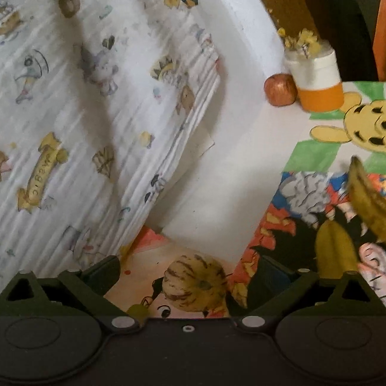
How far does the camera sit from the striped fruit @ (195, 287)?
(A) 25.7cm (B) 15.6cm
B

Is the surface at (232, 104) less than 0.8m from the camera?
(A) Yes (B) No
A

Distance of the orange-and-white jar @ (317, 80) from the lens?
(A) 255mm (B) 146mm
A

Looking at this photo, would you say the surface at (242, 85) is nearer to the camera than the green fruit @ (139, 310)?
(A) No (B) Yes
A

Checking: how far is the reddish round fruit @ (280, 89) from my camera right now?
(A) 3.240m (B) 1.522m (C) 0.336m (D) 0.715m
C

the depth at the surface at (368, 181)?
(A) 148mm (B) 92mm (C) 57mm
A

